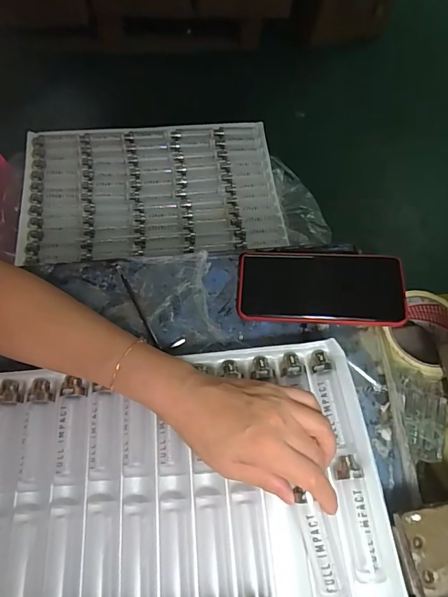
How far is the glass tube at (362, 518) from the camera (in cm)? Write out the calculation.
Opposite edges: (343, 455), (372, 583)
Physical size: about 9.8 cm
Size in the image = sqrt((372 - 343)^2 + (583 - 455)^2) = 131 px
Focal length: about 420 px
Depth = focal length * physical size / size in the image = 420 * 9.8 / 131 = 31.4 cm
